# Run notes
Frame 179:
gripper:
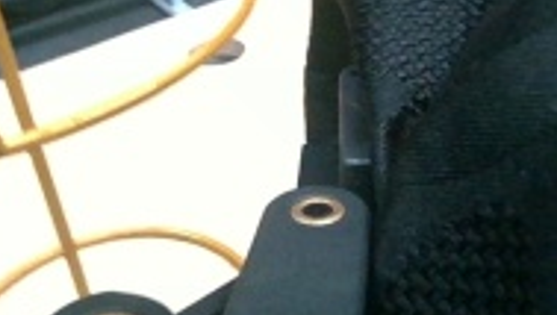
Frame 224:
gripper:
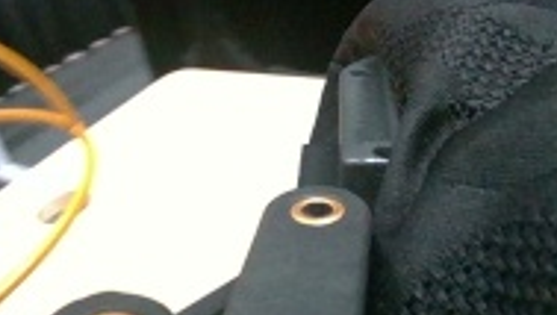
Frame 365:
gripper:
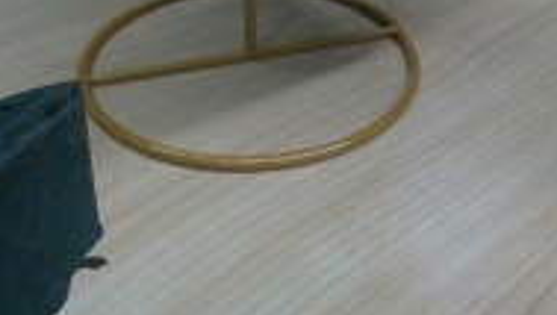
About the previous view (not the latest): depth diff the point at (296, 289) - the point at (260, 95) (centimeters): -60
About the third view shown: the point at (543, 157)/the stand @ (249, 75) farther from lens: stand @ (249, 75)
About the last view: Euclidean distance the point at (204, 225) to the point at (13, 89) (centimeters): 12
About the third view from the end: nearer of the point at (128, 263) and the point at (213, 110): point at (128, 263)
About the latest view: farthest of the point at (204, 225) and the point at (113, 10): point at (113, 10)
